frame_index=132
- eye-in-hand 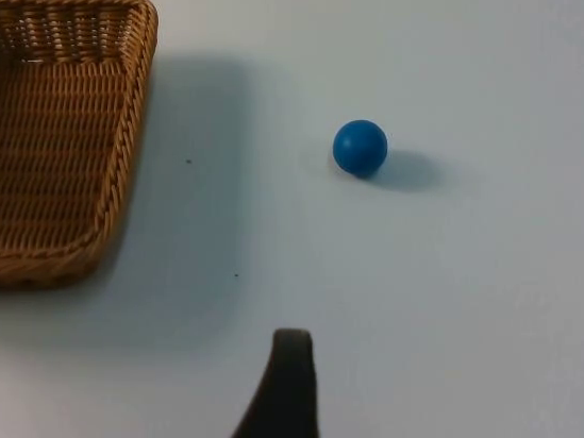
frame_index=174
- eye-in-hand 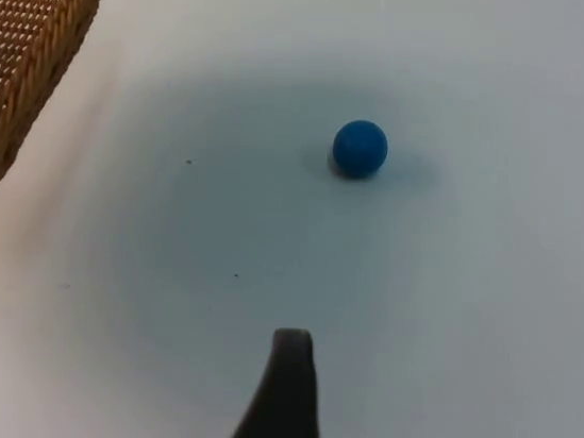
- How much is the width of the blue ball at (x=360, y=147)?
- Around 43 millimetres.
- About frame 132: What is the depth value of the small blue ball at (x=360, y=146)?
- Around 495 millimetres.
